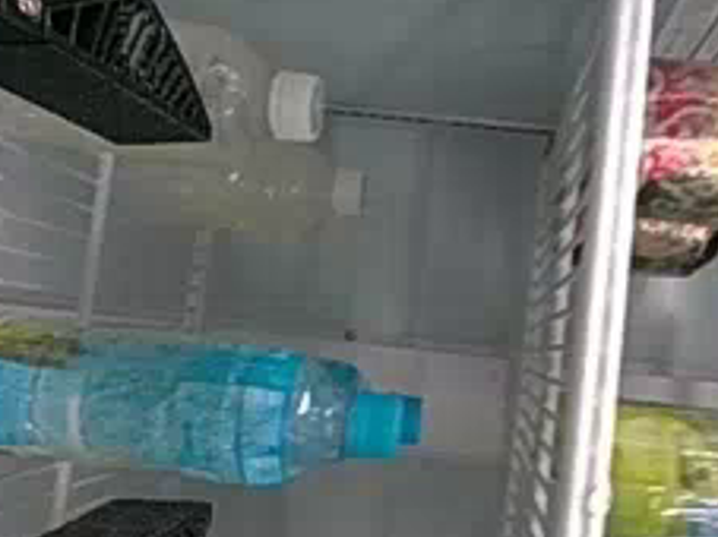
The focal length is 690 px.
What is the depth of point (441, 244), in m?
0.59
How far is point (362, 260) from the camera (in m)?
0.59
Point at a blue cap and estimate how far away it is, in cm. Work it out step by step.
Location: (387, 415)
Endpoints: (382, 396), (382, 456)
Span in pixels = 456 − 396 = 60 px
Actual span ≈ 2.7 cm
Depth = focal length × actual span / span in pixels = 690 × 2.7 / 60 = 31.1 cm
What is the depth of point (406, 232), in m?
0.59
